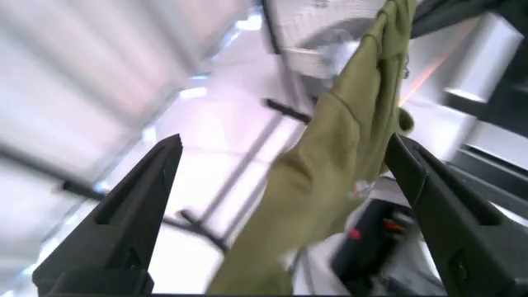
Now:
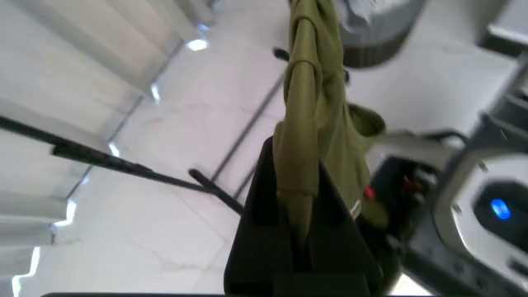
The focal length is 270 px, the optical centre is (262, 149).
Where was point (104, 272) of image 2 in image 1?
out of view
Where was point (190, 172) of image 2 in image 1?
[182, 211]
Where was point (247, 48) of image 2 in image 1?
[239, 97]
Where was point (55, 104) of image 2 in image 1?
[51, 143]
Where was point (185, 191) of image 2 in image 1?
[175, 232]
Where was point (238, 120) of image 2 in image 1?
[229, 164]
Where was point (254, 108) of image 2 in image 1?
[245, 152]
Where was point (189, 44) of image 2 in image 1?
[185, 92]
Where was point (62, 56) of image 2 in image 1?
[65, 99]
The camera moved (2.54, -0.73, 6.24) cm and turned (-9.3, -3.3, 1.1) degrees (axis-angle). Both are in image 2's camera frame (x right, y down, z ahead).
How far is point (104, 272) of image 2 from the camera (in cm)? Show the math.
Same point in image 1: out of view, so can't triangulate
Depth by eye ≈ 127.6 cm
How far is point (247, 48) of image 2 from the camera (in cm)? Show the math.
Same point in image 1: (239, 97)
Lens distortion: small
With the camera's turn undone = (239, 97) rotated by (9.3, 3.3, -1.1) degrees = (252, 50)
Disparity in x = 252 − 247 = 5 px, too small to triangulate
Depth by eye ≈ 140.4 cm
